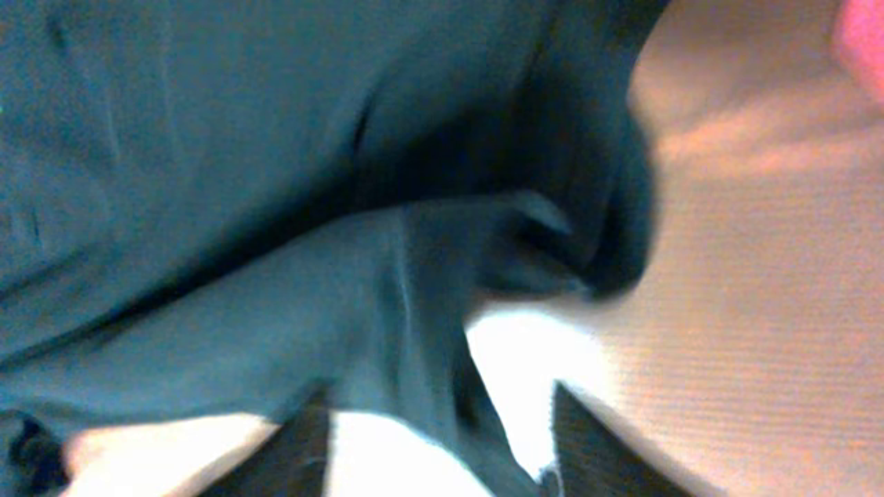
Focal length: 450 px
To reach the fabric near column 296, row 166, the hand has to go left.
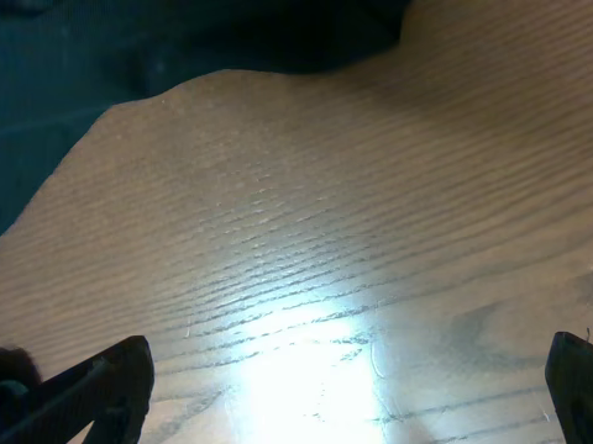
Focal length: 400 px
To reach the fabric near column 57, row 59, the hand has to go left.
